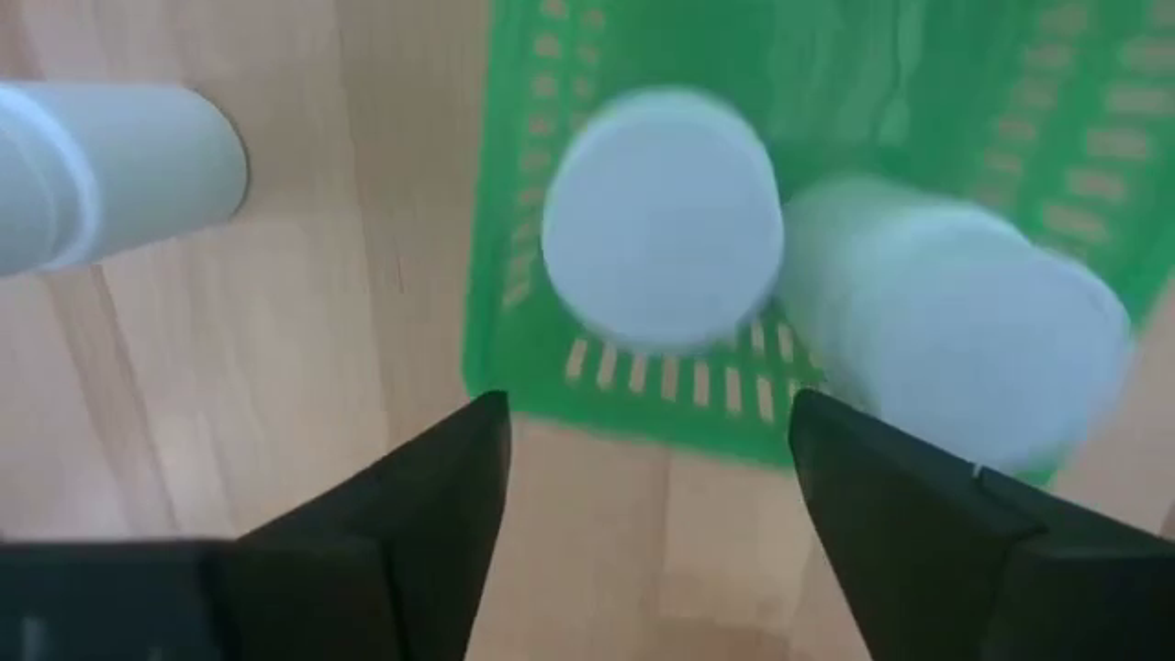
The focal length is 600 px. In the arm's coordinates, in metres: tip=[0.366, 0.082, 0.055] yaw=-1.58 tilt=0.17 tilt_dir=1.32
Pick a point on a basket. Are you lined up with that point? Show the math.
Basket: pixel (994, 100)
Where the gripper would land: (662, 321)
Error right in the image ≈ 0.074 m
Error up in the image ≈ 0.059 m
Image right, in the arm's axes = (cos(yaw), sin(yaw)) = (cos(-1.58), sin(-1.58)) = (-0.009, -1.000)
Image up, in the arm's axes = (-sin(yaw), cos(yaw)) = (1.000, -0.009)
Move = error right × image right + error up × image up = 0.074 × (-0.009, -1.000) + 0.059 × (1.000, -0.009) = (0.058, -0.075) m
New position = tip + move = (0.366, 0.082) + (0.058, -0.075) = (0.424, 0.007) m
Distance to move = √(0.058² + (-0.075)²) = 0.095 m
Lined up (within 0.02 m)? 0.095 ≥ 0.02, so no
